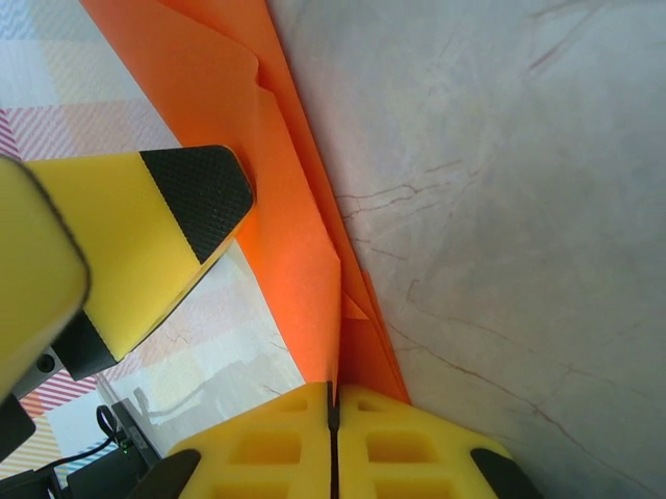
1. camera to the spot at (400, 284) distance pls
Tell me briefly.
Depth: 71 mm.
2. What's the distance between the spot at (400, 284) and the spot at (193, 225)? Tell me briefly.
Around 49 mm.
3. Need depth of the spot at (417, 291) from the camera. Tell me briefly.
Approximately 69 mm.
4. What's the range from the camera to the spot at (285, 307)? Tell me briefly.
Close to 96 mm.
5. The spot at (454, 352) — depth? Answer in a sentence.
I'd say 67 mm.
